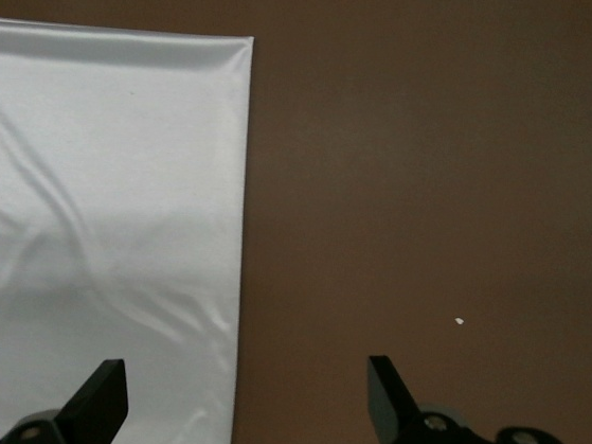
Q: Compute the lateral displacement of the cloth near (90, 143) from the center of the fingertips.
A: Left: 8.7 inches.
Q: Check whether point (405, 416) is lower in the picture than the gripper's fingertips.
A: Yes.
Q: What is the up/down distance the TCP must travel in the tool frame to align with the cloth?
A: Up: 4.2 inches.
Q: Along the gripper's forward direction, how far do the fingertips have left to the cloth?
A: About 14.6 inches.
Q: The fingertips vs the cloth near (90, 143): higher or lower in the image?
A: Lower.
